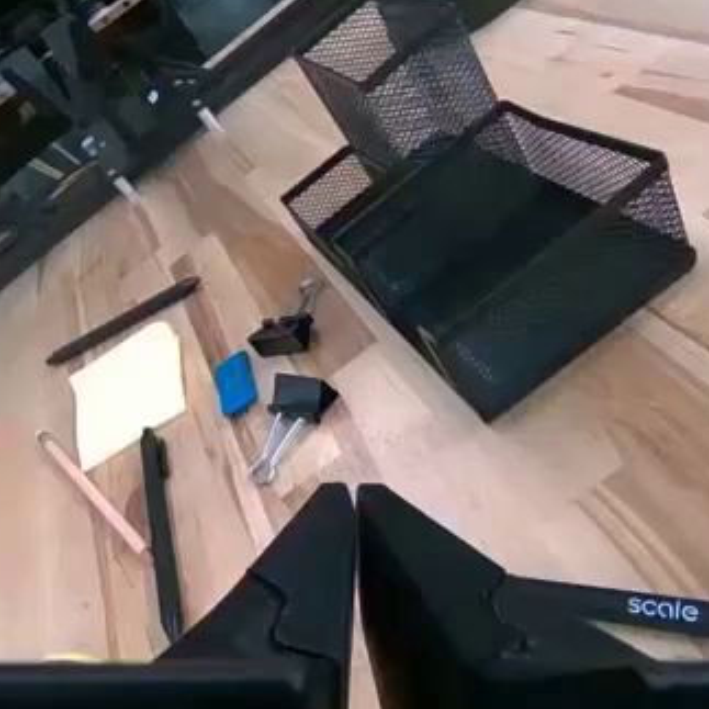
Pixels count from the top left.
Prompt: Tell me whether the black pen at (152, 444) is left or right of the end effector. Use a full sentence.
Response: To line up with the black pen at (152, 444), the gripper must shift left.

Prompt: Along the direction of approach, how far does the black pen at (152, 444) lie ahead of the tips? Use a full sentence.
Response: The approach-axis offset between the TCP and the black pen at (152, 444) is 26.1 cm.

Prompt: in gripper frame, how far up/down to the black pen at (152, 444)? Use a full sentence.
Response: For the arm to point straight at the black pen at (152, 444), its up/down shift in the gripper's own frame is 11.1 cm down.

